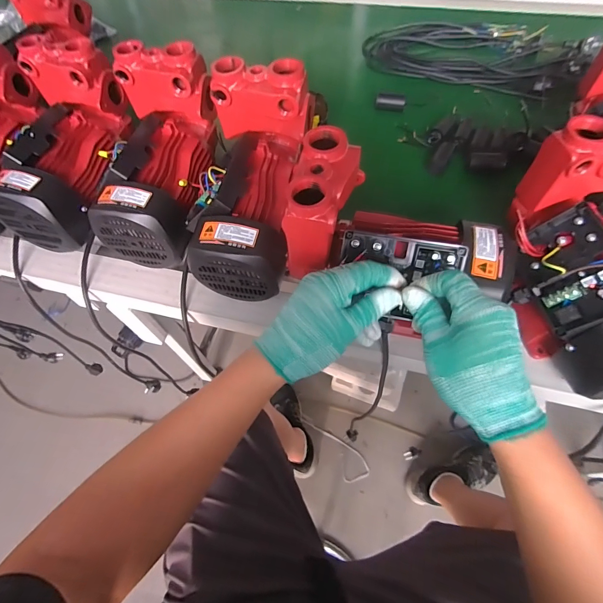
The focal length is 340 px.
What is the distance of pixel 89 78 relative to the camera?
0.46m

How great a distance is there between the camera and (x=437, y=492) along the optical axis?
0.89 m

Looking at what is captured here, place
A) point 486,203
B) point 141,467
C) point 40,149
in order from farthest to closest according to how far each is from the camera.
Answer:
point 486,203
point 40,149
point 141,467

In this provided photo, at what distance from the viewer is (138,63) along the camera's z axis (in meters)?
0.44

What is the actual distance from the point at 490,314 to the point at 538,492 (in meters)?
0.13

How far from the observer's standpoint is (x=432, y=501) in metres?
0.90

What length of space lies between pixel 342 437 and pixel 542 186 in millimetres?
916

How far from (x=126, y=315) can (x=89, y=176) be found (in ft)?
0.94

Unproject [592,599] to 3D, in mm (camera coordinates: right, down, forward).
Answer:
(194, 199, 227)

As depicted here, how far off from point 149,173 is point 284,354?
0.33 meters

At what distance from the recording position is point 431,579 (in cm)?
49.2

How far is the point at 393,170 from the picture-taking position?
0.62 metres

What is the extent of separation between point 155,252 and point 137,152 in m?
0.13

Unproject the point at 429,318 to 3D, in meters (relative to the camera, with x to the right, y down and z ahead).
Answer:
(0.114, 0.015, 0.304)

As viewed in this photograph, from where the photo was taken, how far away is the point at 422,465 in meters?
1.01

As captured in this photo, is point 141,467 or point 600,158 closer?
point 141,467

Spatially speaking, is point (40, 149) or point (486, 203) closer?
point (40, 149)

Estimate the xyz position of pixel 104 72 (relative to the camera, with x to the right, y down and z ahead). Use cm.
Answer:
(-27.2, -31.7, 47.0)

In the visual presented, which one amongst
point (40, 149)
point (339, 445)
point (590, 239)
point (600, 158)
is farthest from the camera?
point (339, 445)

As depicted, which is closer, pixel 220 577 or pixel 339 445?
pixel 220 577

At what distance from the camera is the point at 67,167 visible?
0.48 meters

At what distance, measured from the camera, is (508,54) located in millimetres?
752

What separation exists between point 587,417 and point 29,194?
142.6cm
